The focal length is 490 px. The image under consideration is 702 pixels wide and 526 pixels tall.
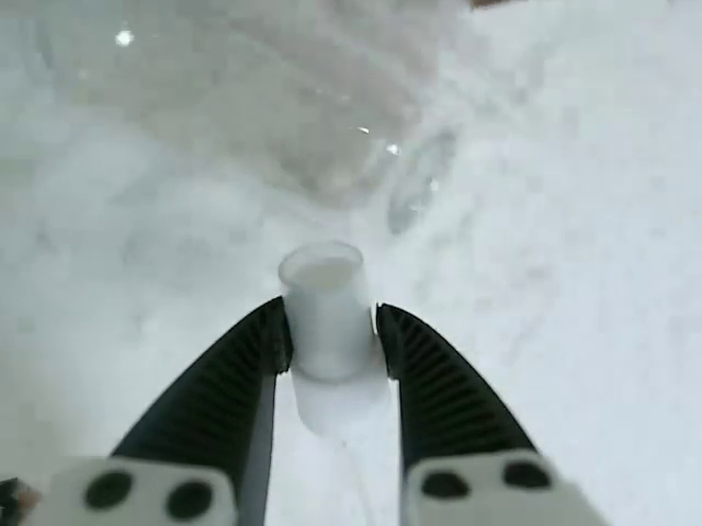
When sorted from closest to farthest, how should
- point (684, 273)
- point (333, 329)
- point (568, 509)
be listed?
point (568, 509) < point (333, 329) < point (684, 273)

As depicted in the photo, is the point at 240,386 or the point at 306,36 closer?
the point at 240,386

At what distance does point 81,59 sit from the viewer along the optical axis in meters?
0.134

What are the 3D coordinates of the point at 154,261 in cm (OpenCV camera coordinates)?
(-6.5, -0.1, 15.5)

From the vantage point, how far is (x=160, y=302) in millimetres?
161

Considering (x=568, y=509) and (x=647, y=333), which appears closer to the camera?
(x=568, y=509)

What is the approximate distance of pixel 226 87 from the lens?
142 millimetres

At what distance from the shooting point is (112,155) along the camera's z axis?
14.4cm

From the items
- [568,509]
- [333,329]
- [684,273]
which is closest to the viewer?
[568,509]

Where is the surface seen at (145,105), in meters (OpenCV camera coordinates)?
(-0.061, -0.045, 0.141)

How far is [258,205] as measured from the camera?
15.3 centimetres

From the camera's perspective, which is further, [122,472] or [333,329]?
[333,329]

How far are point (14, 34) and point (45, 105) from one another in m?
0.019

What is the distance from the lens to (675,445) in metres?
0.211

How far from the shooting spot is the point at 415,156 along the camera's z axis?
15.3cm

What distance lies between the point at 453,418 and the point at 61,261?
126mm

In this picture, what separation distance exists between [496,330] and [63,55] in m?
0.159

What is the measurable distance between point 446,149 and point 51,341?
140 millimetres

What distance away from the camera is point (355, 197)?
15.7cm

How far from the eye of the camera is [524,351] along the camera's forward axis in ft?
0.605

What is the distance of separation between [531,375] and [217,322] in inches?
4.63

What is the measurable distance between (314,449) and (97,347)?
86mm

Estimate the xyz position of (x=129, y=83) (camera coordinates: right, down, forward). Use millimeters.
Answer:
(-65, -50, 139)
